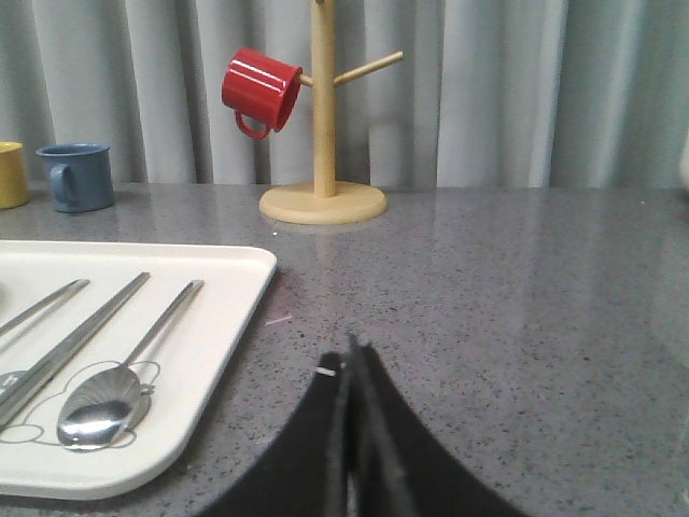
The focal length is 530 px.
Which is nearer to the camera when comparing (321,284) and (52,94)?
(321,284)

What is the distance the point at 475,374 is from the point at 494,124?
45.6 centimetres

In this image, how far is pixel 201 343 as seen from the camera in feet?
1.102

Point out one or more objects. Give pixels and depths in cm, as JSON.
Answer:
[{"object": "spoon", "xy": [107, 407], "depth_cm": 26.6}]

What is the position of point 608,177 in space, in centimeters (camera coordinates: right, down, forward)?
(34.4, -8.8, 68.7)

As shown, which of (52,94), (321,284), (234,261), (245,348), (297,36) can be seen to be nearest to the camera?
(245,348)

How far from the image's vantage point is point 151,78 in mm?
691

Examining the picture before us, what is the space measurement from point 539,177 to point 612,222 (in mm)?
143

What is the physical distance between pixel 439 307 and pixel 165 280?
218 millimetres

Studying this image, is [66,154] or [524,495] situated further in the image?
[66,154]

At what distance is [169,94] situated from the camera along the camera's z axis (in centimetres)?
70.0

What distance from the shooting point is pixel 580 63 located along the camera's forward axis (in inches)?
25.84

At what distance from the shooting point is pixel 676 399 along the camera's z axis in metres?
0.278

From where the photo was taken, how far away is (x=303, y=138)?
69.3 centimetres

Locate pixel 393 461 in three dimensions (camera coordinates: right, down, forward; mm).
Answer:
(7, 29, 72)

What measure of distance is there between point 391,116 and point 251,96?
0.645ft

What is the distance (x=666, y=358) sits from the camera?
0.315 metres

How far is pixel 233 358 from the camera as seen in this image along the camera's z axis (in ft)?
1.049
